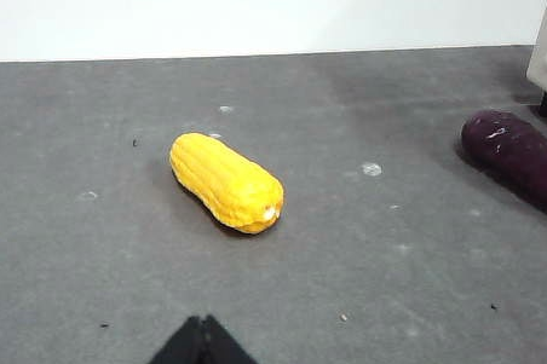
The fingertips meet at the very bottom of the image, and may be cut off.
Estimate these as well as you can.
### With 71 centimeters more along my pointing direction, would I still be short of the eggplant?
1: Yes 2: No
2

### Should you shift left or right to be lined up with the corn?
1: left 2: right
2

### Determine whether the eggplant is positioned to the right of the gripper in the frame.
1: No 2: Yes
2

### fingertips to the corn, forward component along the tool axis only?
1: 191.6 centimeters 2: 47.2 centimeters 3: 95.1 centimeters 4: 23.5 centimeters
4

